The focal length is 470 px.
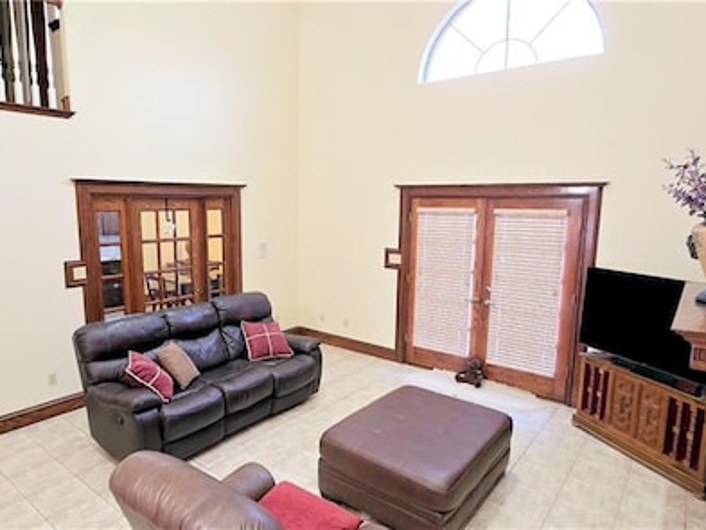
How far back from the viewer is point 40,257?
11.7 ft

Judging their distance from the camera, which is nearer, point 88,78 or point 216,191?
point 88,78

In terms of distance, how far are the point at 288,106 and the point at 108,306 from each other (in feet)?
10.5

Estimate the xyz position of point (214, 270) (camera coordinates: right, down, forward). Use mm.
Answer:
(-1603, 62, 5247)

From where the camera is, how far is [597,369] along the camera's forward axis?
388 cm

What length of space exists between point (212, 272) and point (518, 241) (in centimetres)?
321

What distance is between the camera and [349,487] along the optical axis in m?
2.70

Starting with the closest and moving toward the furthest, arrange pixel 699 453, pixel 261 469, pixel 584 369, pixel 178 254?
pixel 261 469 < pixel 699 453 < pixel 584 369 < pixel 178 254

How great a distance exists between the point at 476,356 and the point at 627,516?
2132 mm

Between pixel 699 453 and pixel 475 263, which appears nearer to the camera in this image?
pixel 699 453

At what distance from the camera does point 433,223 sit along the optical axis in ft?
16.7

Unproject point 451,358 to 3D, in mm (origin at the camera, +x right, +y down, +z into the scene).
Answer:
(1018, 994, 5152)

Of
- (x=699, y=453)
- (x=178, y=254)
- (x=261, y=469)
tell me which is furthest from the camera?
(x=178, y=254)

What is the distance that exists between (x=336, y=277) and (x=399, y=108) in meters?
2.09

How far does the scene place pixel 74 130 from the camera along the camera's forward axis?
3.68m

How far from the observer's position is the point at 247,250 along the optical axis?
5446 mm

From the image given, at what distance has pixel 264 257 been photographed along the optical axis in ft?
18.7

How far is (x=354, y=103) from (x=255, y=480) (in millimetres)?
4420

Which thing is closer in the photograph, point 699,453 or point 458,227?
point 699,453

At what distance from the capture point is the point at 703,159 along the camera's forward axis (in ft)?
12.5

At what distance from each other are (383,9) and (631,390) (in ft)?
14.0

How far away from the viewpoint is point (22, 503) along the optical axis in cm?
264

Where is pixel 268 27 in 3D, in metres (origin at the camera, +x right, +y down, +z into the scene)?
(-1.01, -2.77, 5.41)
